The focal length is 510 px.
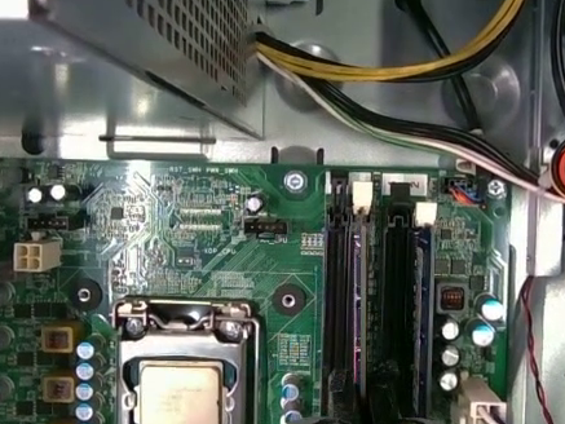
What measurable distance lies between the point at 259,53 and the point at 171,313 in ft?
0.320

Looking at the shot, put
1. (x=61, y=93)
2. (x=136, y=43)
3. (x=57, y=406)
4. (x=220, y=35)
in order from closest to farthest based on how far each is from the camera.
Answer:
1. (x=136, y=43)
2. (x=61, y=93)
3. (x=220, y=35)
4. (x=57, y=406)

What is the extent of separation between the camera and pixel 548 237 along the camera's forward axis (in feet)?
0.603

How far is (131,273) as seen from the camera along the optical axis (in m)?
0.194

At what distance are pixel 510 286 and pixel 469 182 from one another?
0.044m

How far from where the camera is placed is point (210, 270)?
0.191 metres

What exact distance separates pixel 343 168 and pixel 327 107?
23 millimetres

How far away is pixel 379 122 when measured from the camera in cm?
17.8

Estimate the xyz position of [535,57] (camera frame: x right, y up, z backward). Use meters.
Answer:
(0.095, 0.058, -0.182)

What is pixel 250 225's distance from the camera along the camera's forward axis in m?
0.183

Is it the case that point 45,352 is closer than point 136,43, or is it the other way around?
point 136,43

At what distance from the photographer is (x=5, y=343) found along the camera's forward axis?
0.198 meters

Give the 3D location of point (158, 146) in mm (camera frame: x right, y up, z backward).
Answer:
(-45, 24, -193)

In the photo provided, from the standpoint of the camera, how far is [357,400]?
5.34 inches

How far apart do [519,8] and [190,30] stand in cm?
9.7

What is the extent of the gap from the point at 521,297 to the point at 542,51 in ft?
0.306

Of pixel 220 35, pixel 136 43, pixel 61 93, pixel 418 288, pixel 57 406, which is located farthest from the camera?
pixel 57 406

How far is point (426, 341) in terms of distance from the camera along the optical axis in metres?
0.173

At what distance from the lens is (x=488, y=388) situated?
170 mm

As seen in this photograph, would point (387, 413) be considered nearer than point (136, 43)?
No

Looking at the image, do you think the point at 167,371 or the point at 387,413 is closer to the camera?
the point at 387,413

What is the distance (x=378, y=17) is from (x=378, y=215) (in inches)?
3.03

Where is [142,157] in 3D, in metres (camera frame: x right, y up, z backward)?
(-0.051, 0.020, -0.193)
